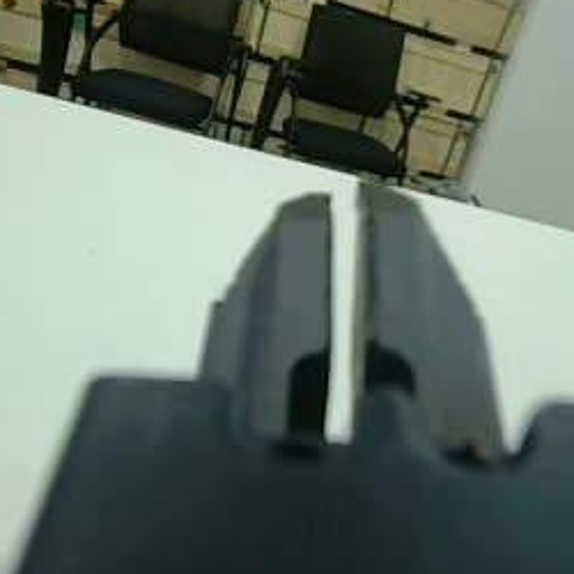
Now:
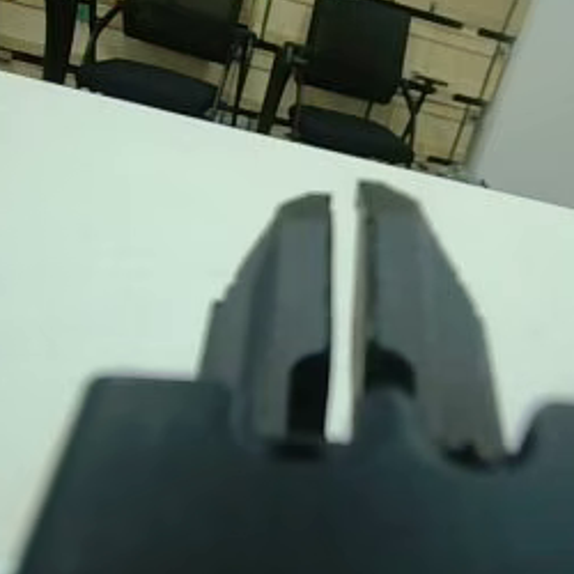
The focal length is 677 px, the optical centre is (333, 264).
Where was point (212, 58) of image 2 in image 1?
[207, 70]
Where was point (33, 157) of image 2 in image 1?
[29, 168]
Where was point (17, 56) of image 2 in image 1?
[12, 64]
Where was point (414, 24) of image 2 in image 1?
[408, 40]
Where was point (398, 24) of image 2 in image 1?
[392, 39]
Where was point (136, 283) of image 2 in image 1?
[132, 297]
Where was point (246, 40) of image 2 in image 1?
[242, 52]
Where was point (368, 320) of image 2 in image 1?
on the gripper
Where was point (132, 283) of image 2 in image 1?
[127, 297]
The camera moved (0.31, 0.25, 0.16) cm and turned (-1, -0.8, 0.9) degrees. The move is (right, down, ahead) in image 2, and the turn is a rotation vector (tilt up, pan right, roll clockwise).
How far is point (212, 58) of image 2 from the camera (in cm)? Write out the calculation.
In image 1: (207, 70)
Lens distortion: small
With the camera's turn undone = (207, 70) rotated by (1, 0.8, -0.9) degrees = (213, 60)
Disparity in y = 60 - 58 = 2 px, too small to triangulate
Depth ~ 277.6 cm
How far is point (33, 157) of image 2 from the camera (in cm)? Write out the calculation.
In image 1: (29, 168)
Lens distortion: small
With the camera's turn undone = (29, 168) rotated by (1, 0.8, -0.9) degrees = (38, 161)
Disparity in x = 38 - 33 = 5 px, too small to triangulate
Depth ~ 47.1 cm
